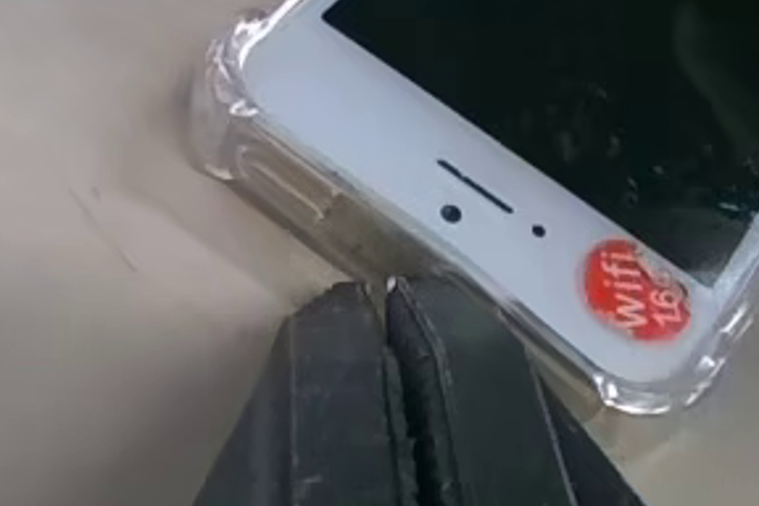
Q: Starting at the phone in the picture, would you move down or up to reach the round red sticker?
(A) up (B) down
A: B
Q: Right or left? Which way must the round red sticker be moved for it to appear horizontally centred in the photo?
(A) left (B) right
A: A
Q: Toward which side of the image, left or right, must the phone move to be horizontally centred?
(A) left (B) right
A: A
